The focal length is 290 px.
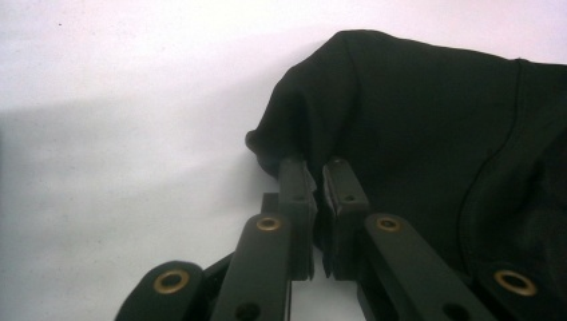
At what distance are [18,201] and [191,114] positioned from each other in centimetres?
7.5

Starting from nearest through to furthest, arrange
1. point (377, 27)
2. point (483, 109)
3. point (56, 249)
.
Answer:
point (56, 249) < point (483, 109) < point (377, 27)

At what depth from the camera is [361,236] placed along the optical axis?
0.240ft

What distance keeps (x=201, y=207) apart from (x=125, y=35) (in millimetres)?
108

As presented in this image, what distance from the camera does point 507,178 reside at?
0.151 metres

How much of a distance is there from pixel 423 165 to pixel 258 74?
100 mm

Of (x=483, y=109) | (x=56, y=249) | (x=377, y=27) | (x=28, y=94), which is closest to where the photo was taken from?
(x=56, y=249)

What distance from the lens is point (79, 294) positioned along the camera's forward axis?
0.325 feet

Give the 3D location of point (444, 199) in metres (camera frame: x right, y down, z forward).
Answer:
(0.075, 0.018, 0.135)

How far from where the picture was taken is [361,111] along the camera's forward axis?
5.39 inches

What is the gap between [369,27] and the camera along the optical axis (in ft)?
0.674

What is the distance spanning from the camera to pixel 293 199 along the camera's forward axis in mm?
78

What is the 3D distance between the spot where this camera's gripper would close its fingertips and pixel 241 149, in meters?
0.041

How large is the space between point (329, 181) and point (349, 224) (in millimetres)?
15

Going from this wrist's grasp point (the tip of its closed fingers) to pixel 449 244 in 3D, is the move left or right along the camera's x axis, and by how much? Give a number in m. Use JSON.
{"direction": "right", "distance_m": 0.060}

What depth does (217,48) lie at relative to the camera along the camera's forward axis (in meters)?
0.166

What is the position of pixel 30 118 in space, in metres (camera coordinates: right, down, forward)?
(-0.110, -0.018, 0.125)

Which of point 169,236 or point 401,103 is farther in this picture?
point 401,103

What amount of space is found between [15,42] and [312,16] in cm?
16.6

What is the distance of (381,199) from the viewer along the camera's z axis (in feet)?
0.413

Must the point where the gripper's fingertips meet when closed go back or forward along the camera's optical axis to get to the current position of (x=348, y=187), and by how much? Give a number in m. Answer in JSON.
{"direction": "back", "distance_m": 0.031}

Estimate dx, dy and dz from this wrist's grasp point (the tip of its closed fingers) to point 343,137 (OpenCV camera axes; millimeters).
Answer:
(16, -18, 13)

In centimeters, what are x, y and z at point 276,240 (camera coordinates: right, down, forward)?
(-0.2, 1.8, 6.7)

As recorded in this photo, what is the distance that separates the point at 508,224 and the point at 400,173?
0.058 metres

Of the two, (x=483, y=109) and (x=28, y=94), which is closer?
(x=28, y=94)

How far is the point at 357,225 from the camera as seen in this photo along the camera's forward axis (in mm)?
76
